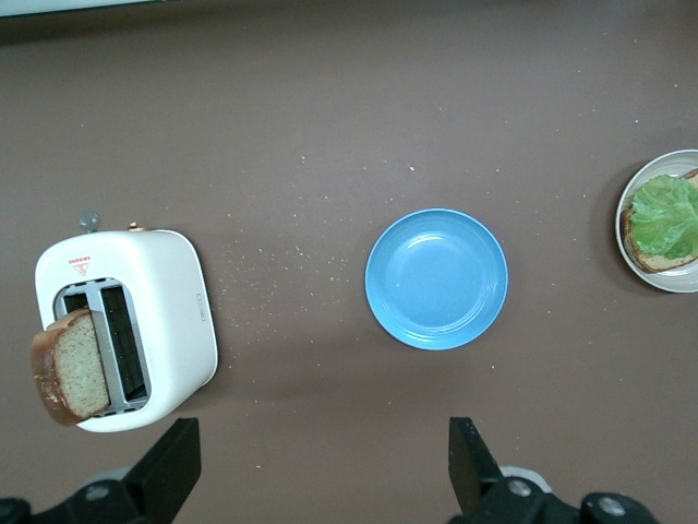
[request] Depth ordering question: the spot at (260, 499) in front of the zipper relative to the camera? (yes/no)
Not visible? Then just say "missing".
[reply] missing
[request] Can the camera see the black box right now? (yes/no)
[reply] no
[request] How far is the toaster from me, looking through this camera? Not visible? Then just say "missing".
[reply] 473 millimetres
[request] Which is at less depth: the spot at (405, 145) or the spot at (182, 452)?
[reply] the spot at (182, 452)
